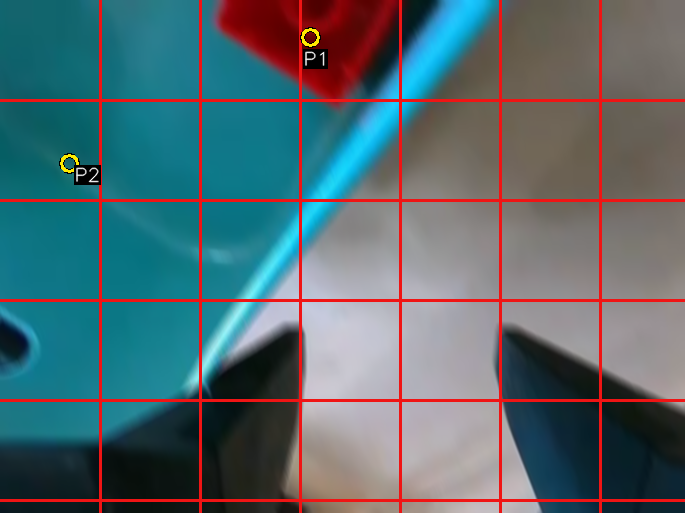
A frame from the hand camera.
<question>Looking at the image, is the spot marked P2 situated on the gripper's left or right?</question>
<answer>Left.</answer>
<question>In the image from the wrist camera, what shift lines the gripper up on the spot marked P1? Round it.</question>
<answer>The move is 1 inch to the left and 3 inches up.</answer>
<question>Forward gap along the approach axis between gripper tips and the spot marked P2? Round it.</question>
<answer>About 3 inches.</answer>
